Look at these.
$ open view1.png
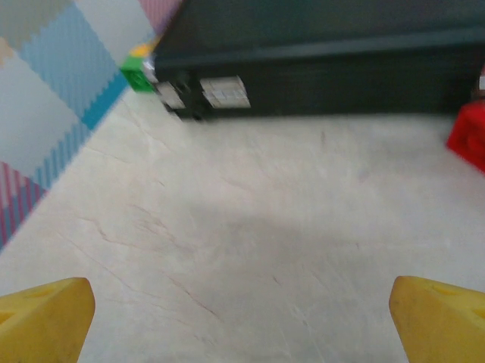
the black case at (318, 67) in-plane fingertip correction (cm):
4.9 to the right / 5.6 up
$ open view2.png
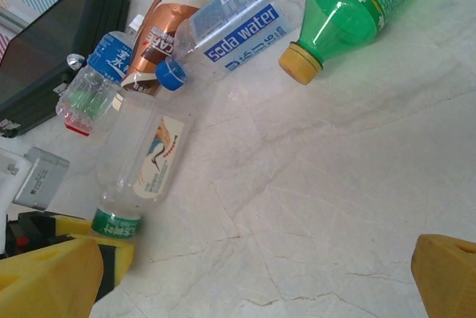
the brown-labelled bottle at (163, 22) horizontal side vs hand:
left
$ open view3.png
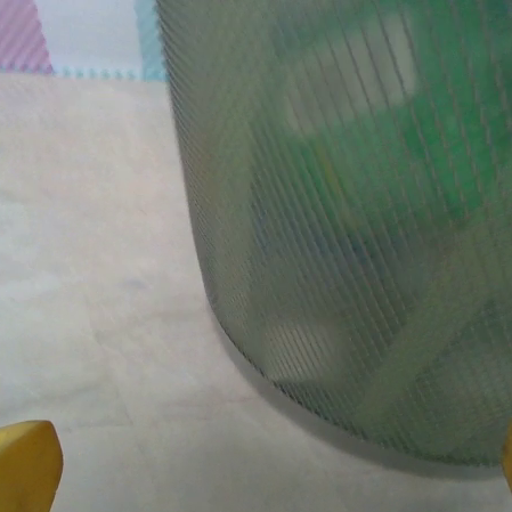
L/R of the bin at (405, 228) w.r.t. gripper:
right
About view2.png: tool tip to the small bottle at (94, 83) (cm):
35.9
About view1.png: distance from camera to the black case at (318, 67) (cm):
18.1
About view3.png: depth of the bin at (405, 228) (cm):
9.5
